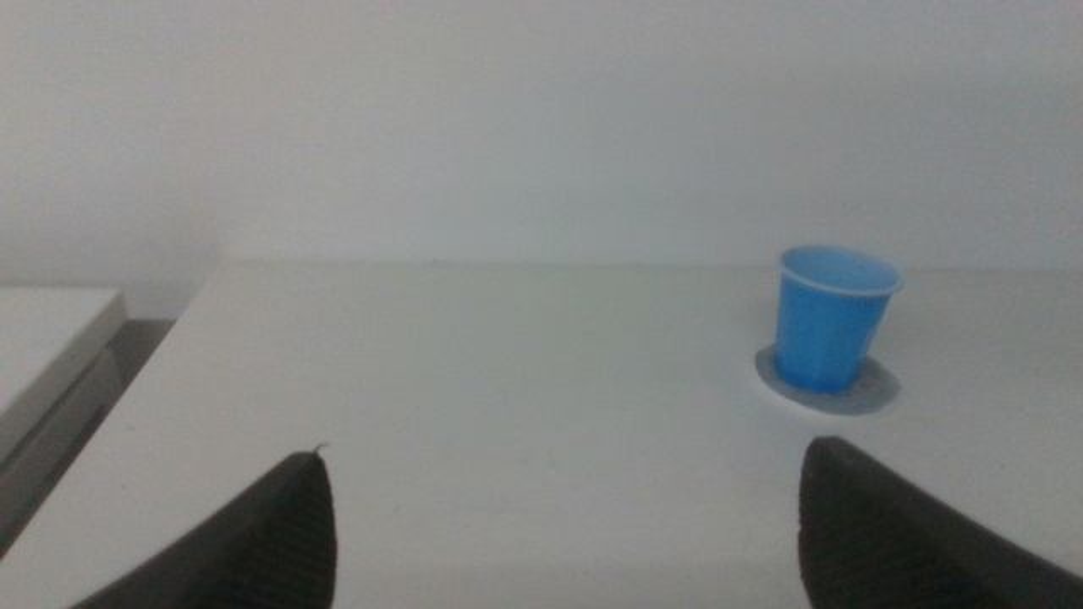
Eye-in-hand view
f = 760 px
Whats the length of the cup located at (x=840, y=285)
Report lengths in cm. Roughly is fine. 9 cm.
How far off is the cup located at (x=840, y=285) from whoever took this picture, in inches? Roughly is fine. 18 in.
